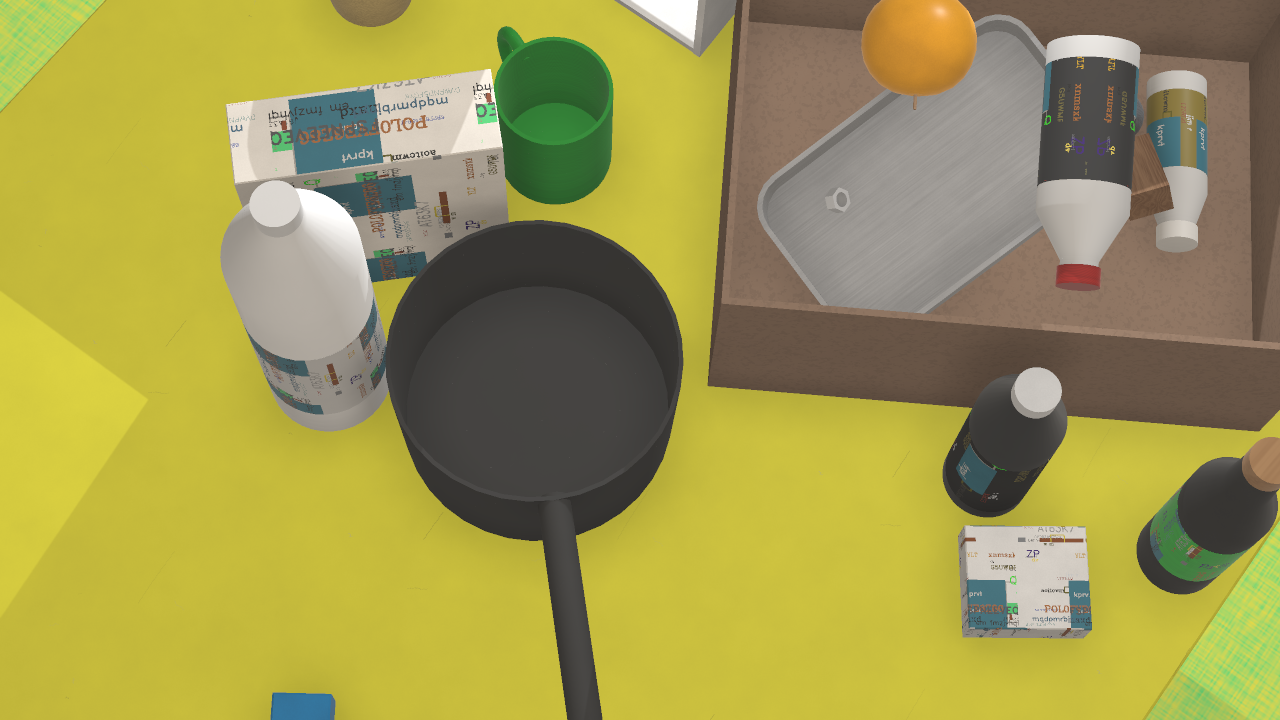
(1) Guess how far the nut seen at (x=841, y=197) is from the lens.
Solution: From where the picture was taken, the nut seen at (x=841, y=197) is about 1.62 m away.
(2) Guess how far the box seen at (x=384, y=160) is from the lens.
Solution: From where the picture was taken, the box seen at (x=384, y=160) is about 1.44 m away.
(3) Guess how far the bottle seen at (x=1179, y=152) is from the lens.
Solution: From where the picture was taken, the bottle seen at (x=1179, y=152) is about 1.63 m away.
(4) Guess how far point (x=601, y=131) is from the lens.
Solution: From where the picture was taken, point (x=601, y=131) is about 1.58 m away.
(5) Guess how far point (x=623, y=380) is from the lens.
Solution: From where the picture was taken, point (x=623, y=380) is about 1.61 m away.
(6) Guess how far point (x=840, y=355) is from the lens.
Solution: From where the picture was taken, point (x=840, y=355) is about 1.53 m away.
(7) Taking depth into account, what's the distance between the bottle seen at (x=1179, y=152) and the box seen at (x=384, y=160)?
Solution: Between the bottle seen at (x=1179, y=152) and the box seen at (x=384, y=160), the distance is 0.59 m.
